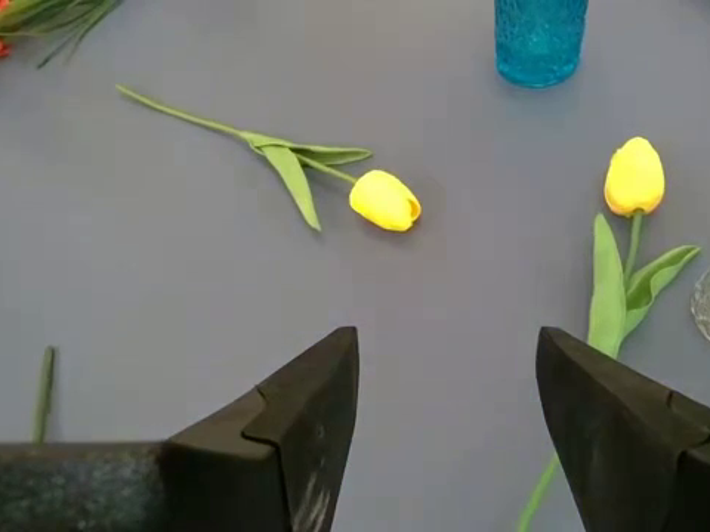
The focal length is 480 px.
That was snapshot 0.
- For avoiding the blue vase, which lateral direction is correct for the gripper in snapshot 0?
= left
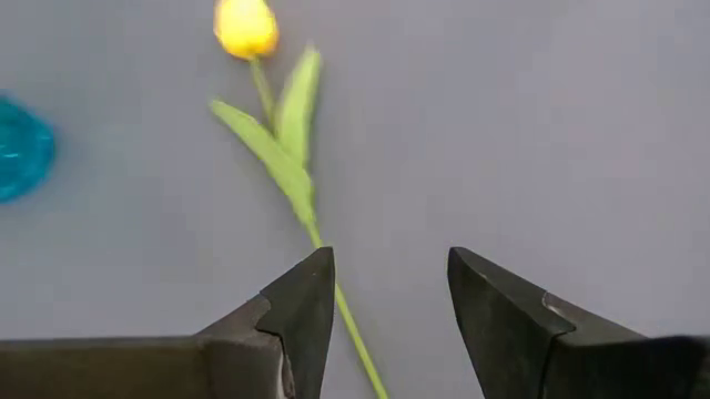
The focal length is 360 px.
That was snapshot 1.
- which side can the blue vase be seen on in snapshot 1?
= left
